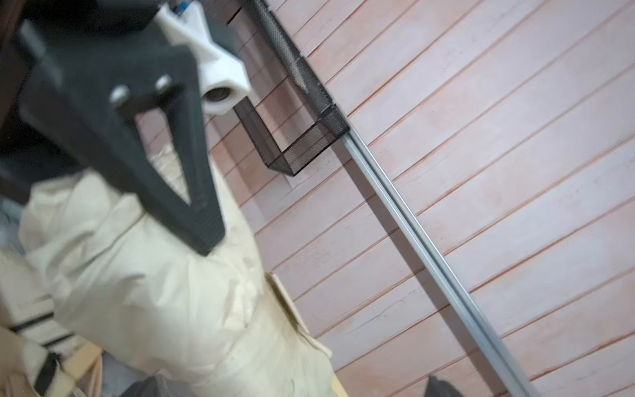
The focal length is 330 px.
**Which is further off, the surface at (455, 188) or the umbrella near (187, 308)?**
The surface at (455, 188).

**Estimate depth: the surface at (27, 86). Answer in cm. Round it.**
Roughly 10 centimeters from the viewpoint.

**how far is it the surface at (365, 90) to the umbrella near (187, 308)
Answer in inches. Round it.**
Looks like 22 inches.

